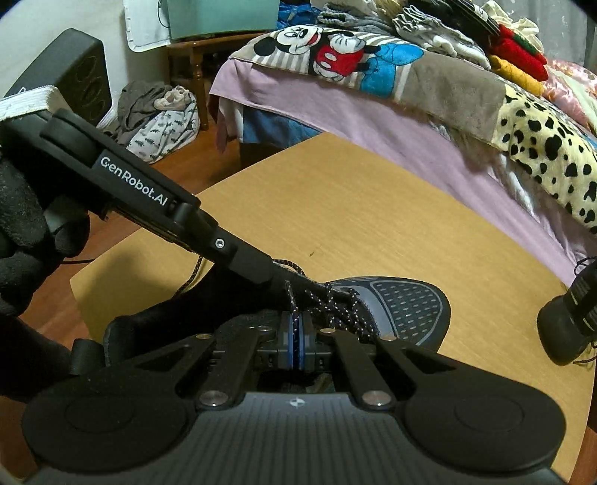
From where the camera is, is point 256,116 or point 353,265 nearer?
point 353,265

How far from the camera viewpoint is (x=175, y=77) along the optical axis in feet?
3.63

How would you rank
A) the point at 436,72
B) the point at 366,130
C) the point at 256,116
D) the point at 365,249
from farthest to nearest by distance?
1. the point at 256,116
2. the point at 366,130
3. the point at 436,72
4. the point at 365,249

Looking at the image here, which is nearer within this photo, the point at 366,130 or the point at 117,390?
the point at 117,390

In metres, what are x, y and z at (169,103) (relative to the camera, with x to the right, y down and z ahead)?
(-0.517, -0.617, 0.946)

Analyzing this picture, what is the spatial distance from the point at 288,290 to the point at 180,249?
18.3 cm

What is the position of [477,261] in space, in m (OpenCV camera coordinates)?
(0.242, 0.013, 0.310)

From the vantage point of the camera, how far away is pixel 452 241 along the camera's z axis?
0.33 m

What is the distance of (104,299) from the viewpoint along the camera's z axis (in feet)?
0.80

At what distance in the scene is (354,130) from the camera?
507mm

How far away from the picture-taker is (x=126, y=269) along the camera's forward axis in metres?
0.27

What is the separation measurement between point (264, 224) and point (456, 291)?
0.789ft

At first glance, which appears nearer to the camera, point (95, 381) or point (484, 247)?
point (95, 381)

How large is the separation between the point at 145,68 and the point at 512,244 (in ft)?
5.18

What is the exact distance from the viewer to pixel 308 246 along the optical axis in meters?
0.31

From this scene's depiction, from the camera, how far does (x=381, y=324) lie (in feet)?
0.60

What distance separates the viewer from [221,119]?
2.073 feet

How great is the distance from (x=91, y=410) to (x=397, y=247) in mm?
325

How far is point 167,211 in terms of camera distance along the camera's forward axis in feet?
0.36

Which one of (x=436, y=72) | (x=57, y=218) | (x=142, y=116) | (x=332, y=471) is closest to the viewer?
(x=332, y=471)

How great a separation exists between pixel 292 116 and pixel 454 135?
347 millimetres

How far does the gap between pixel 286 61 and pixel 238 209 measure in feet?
1.31

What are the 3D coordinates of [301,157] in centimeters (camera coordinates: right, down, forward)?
(1.1, -15.2, 42.8)
